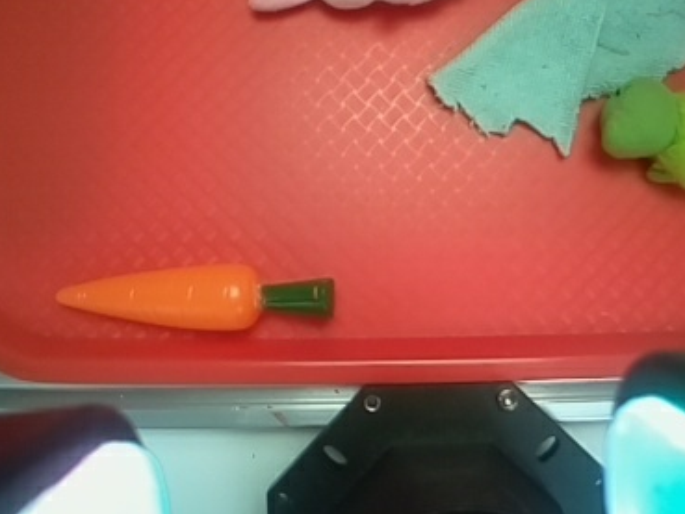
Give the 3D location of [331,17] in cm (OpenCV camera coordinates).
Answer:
(-0.6, -11.4, 28.8)

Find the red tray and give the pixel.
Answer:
(388, 355)

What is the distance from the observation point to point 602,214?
28.0cm

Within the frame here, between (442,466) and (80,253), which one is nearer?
(442,466)

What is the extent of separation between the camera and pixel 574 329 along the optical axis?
28.1 cm

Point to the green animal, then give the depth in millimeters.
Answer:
[674,136], 248 millimeters

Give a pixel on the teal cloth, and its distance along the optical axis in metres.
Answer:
(602, 25), 0.277 metres

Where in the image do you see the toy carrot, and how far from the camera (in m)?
(193, 299), 0.271 m

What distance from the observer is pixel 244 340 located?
0.285m

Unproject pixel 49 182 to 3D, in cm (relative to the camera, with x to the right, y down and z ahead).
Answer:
(-13.9, -3.5, 29.4)

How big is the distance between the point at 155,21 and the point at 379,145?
12.4cm

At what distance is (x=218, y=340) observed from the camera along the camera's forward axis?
286 millimetres

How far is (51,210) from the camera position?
0.294 m

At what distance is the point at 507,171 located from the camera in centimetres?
28.2

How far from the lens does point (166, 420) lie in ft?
0.959

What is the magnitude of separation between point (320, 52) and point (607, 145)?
0.139m

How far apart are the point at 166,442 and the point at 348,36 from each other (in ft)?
0.686

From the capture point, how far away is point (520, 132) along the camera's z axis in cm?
28.2

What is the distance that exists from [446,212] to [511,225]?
0.031 meters

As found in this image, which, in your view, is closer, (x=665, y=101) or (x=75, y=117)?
(x=665, y=101)

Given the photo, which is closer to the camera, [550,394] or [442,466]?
[442,466]
